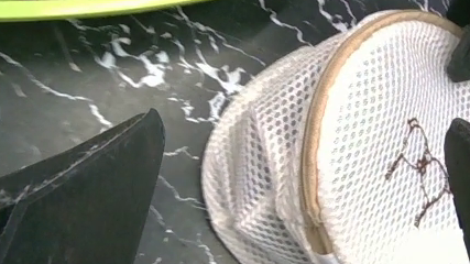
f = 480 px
The dark-brown line drawing stays still: does the gripper need to go right to line up with it? Return JSON.
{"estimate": true}

Direction check: does moving the dark-brown line drawing to the laundry bag at 327,194 mean going left or right in the image? Return JSON.
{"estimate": "left"}

